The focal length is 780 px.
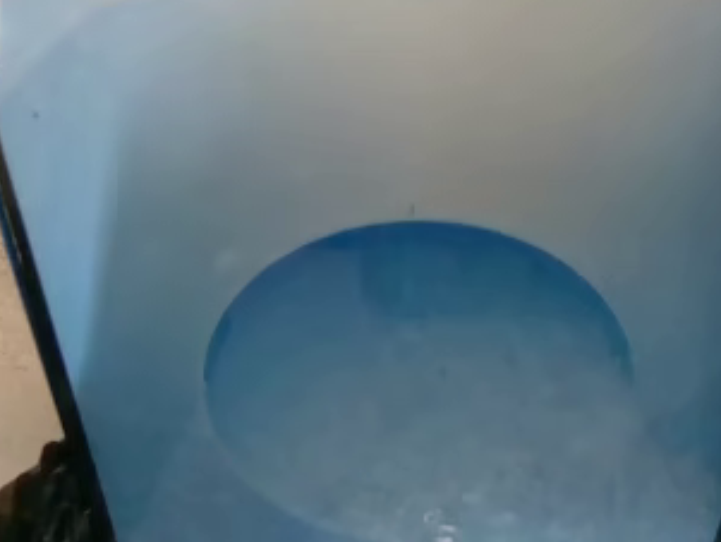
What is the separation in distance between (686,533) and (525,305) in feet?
0.129

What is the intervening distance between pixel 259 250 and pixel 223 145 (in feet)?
0.037

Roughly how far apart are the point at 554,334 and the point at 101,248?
0.044 m

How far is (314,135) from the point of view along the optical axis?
6.7cm

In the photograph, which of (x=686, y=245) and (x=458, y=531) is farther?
(x=458, y=531)

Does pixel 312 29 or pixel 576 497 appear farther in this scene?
pixel 576 497

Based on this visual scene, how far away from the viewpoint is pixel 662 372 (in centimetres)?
7.9

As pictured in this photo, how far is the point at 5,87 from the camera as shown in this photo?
0.217 feet

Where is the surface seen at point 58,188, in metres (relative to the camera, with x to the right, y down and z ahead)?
(-0.027, -0.007, 0.071)

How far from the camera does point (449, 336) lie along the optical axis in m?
0.079

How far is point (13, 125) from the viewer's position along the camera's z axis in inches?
2.68

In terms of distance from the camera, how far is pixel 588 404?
0.082 meters

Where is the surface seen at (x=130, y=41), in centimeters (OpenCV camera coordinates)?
(-1.8, -1.8, 6.3)

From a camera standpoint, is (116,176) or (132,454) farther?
(132,454)

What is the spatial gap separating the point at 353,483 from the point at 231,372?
0.067ft

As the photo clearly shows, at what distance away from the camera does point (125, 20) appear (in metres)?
0.062

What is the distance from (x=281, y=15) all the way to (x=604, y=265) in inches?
1.47

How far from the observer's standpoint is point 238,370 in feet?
0.271

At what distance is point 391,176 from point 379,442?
33 mm

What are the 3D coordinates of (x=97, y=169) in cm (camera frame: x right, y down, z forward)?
(-2.3, -0.9, 7.0)

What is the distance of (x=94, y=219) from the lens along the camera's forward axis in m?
0.073
